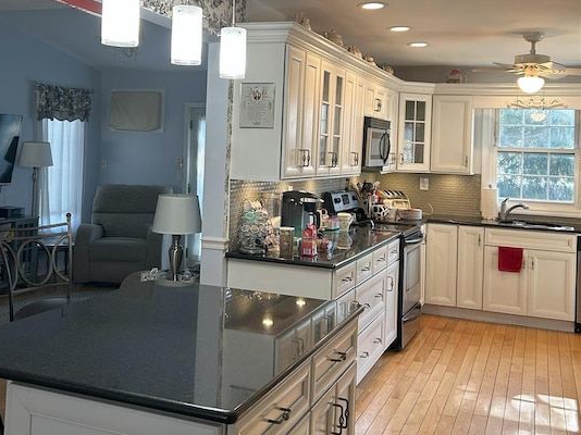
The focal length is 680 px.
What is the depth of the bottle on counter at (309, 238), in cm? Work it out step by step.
Edges: (309, 223), (308, 257)
Real span ≈ 20.7 cm
Apparent span = √((309 - 308)² + (257 - 223)²) = 34 px
Distance = focal length · real span / apparent span = 680 · 20.7 / 34 = 414.0 cm
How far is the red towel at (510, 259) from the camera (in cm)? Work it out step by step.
Edges: (510, 246), (510, 273)
Real span ≈ 23.9 cm
Apparent span = 273 - 246 = 27 px
Distance = focal length · real span / apparent span = 680 · 23.9 / 27 = 601.9 cm
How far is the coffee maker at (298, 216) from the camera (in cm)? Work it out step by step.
Edges: (299, 191), (299, 237)
Real span ≈ 31.7 cm
Apparent span = 237 - 191 = 46 px
Distance = focal length · real span / apparent span = 680 · 31.7 / 46 = 468.6 cm
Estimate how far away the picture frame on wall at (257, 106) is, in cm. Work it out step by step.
Edges: (257, 82), (257, 129)
Real span ≈ 27.2 cm
Apparent span = 129 - 82 = 47 px
Distance = focal length · real span / apparent span = 680 · 27.2 / 47 = 393.5 cm
